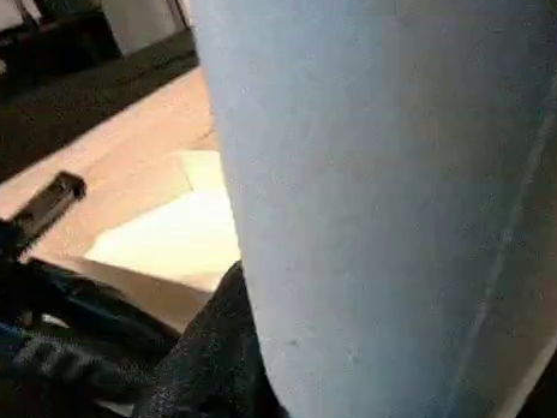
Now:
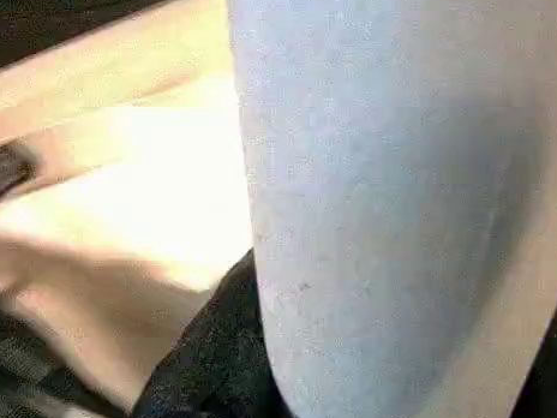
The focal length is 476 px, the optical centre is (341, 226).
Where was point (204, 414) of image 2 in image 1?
on the gripper
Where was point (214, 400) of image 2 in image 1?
on the gripper
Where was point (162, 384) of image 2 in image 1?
on the gripper
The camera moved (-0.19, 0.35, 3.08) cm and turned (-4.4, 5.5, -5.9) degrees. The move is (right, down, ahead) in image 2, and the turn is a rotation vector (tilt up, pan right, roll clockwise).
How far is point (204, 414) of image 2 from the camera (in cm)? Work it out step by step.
In image 1: it moves with the camera, so can't triangulate
Estimated depth: about 6.3 cm
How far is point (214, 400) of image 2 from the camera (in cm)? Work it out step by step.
In image 1: it moves with the camera, so can't triangulate
Estimated depth: about 6.5 cm
